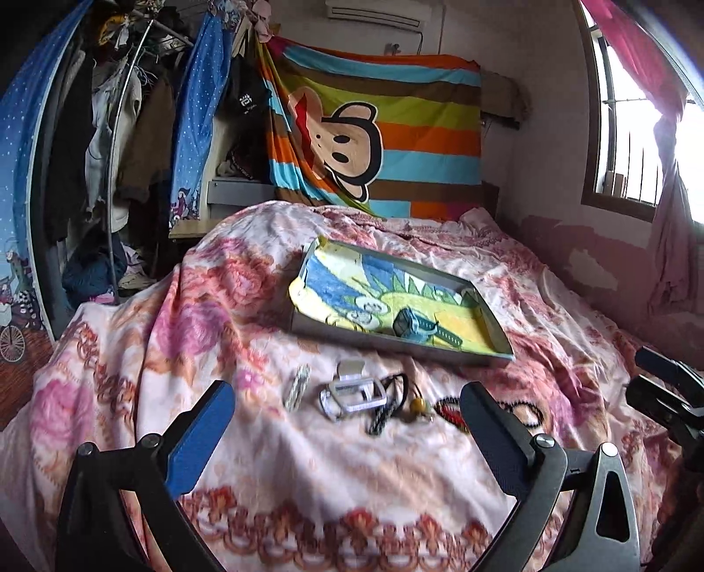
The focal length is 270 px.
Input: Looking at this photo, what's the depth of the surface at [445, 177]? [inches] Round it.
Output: 63 inches
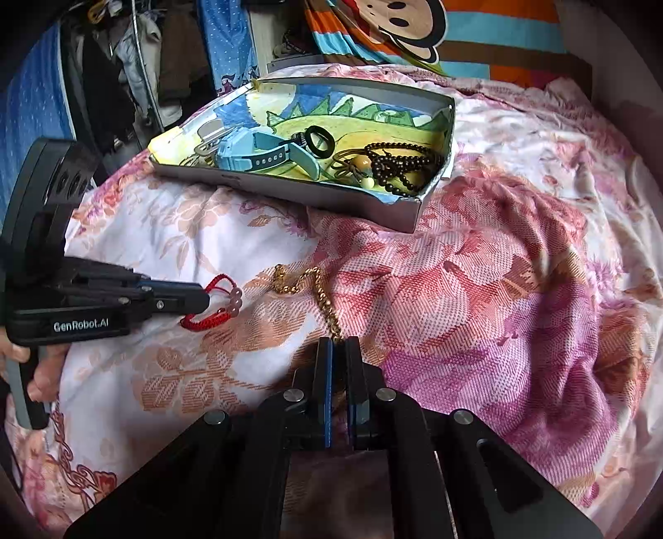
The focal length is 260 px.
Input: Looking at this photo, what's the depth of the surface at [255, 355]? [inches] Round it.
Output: 4 inches
